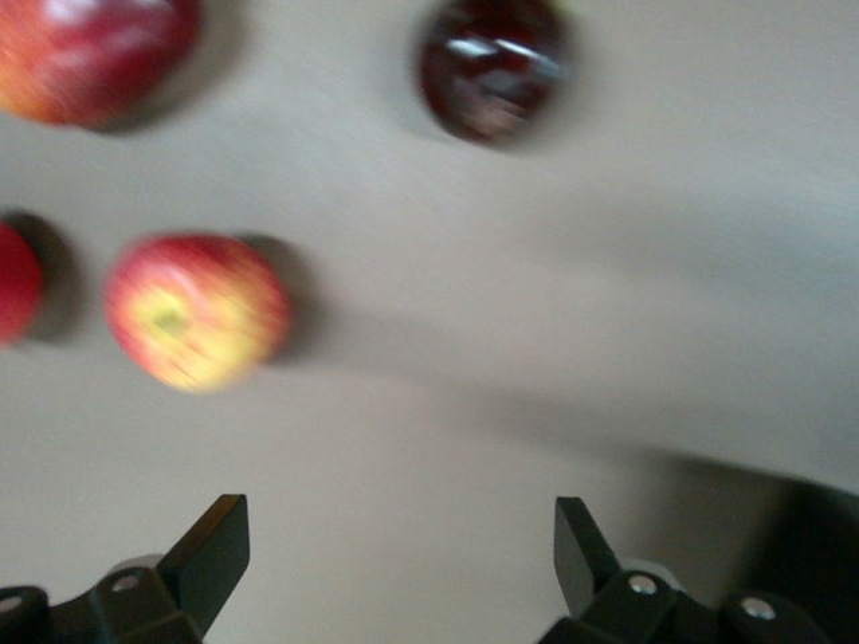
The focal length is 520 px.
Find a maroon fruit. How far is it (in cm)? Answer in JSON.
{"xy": [493, 69], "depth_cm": 19.6}
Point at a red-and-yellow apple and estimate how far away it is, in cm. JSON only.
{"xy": [196, 313], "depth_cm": 22.5}
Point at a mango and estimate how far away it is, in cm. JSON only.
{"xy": [94, 55], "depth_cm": 22.2}
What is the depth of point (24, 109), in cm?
23.8
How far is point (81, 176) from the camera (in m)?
0.286
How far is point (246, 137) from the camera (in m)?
0.266
